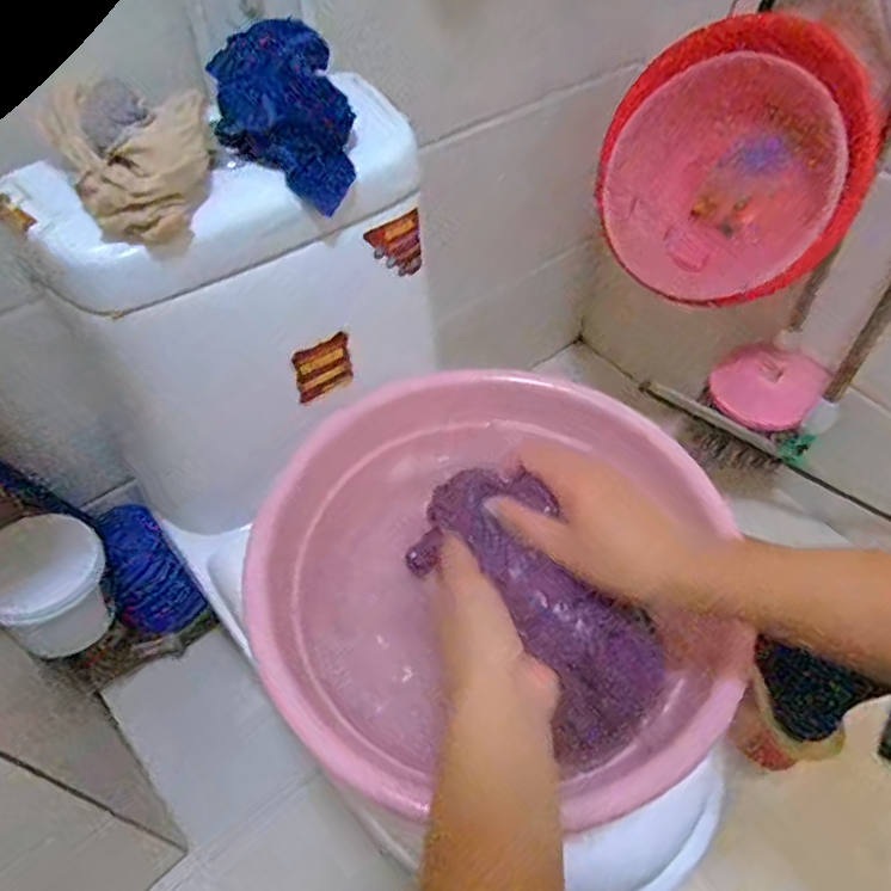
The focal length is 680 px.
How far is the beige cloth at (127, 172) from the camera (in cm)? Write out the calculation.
Opposite edges: (42, 128), (211, 129)
Actual size ≈ 12.0 cm
Apparent size = sqrt((211 - 42)^2 + (129 - 128)^2) = 169 px
Depth = focal length * actual size / apparent size = 680 * 12.0 / 169 = 48.3 cm
